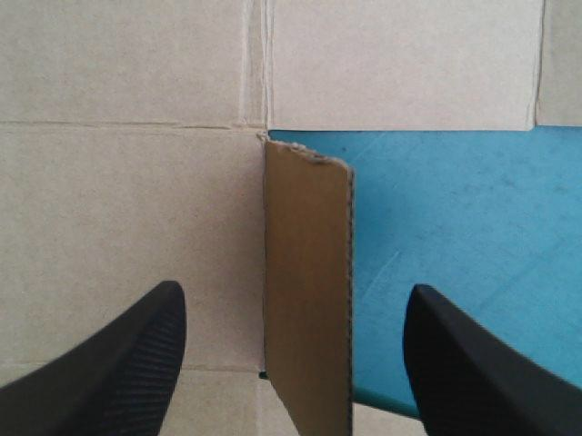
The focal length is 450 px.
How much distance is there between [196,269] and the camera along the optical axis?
18.9cm

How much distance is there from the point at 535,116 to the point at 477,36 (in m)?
0.038

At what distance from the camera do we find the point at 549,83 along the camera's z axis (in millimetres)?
172

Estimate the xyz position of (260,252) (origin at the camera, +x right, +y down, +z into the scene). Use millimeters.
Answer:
(-12, 23, 187)

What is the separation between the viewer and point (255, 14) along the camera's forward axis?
0.569ft

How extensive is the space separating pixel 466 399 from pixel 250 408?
135 mm

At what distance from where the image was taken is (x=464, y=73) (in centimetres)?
17.3

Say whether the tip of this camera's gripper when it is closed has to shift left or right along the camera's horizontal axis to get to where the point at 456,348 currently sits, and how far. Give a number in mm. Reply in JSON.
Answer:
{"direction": "right", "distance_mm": 32}

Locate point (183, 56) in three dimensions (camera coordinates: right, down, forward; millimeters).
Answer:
(-42, -55, 177)

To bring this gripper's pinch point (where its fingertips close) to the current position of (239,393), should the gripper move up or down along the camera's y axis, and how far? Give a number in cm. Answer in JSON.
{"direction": "down", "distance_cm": 5.3}

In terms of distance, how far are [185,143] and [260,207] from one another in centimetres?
4.0

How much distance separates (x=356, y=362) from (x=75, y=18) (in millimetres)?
181

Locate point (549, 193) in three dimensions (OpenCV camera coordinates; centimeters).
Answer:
(10.3, -0.2, 17.9)

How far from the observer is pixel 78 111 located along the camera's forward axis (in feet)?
0.594

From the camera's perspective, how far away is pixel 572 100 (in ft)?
0.568

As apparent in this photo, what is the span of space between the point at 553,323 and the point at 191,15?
0.192 meters

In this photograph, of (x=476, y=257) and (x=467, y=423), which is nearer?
(x=467, y=423)

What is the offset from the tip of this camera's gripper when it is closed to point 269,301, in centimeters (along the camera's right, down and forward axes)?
(-1.0, 1.0, 5.8)

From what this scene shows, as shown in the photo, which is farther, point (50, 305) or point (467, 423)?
point (50, 305)

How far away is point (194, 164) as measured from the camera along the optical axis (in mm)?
182

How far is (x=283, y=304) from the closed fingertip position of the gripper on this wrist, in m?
0.038

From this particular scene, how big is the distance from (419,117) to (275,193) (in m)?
0.065

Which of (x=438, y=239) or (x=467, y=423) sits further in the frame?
(x=438, y=239)

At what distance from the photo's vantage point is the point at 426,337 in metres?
0.105

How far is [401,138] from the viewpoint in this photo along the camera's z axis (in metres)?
0.179
